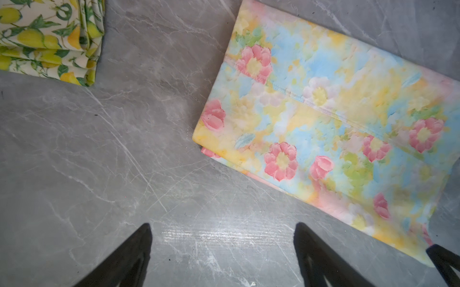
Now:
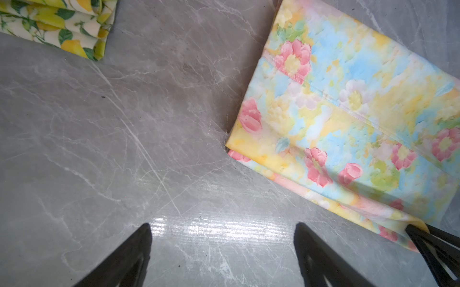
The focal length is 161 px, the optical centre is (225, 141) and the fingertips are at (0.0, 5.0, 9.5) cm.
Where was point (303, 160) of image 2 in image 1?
[264, 155]
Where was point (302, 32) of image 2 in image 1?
[260, 38]
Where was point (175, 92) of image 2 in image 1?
[155, 105]
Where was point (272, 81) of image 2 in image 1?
[235, 83]
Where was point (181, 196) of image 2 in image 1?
[167, 196]
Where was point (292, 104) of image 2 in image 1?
[257, 103]
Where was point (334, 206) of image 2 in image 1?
[311, 199]
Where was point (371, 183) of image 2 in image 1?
[345, 175]
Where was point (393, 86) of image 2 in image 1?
[357, 80]
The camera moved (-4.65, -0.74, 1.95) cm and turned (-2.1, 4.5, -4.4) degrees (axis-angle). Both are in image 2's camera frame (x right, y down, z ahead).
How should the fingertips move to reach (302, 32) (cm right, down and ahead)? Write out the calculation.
In image 1: (260, 38)
Lens distortion: small
With the camera's turn undone = (260, 38) rotated by (2.1, -4.5, 4.4) degrees = (256, 34)
Shift in x = 256 - 302 = -46 px
Pixels from centre = 256 - 225 = 31 px
Depth = (focal length × move right - pixels from centre × move ahead) / shift = (161 × (-4.65) - 31 × 1.95) / (-46) = (-748.65 - 60.45) / (-46) = -809.1 / (-46) = 17.6 cm
Right of the camera ≈ 8.4 cm
Down from the camera ≈ -11.1 cm
From the fingertips = (right, down, depth) - fingertips = (8.4, -11.1, 17.6) - (0.0, 5.0, 9.5) = (8.4, -16.1, 8.1) cm
Would closing now pinch that exact spot? no
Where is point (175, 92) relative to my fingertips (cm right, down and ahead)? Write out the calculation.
In image 1: (155, 105)
Lens distortion: small
With the camera's turn undone = (155, 105) rotated by (2.1, -4.5, 4.4) degrees = (142, 91)
Shift in x = 142 - 175 = -33 px
Pixels from centre = 142 - 225 = -83 px
Depth = (focal length × move right - pixels from centre × move ahead) / shift = (161 × (-4.65) - (-83) × 1.95) / (-33) = (-748.65 - (-161.85)) / (-33) = -586.8 / (-33) = 17.8 cm
Right of the camera ≈ -5.5 cm
Down from the camera ≈ -5.0 cm
From the fingertips = (right, down, depth) - fingertips = (-5.5, -5.0, 17.8) - (0.0, 5.0, 9.5) = (-5.5, -10.0, 8.3) cm
Would closing now pinch that exact spot? no
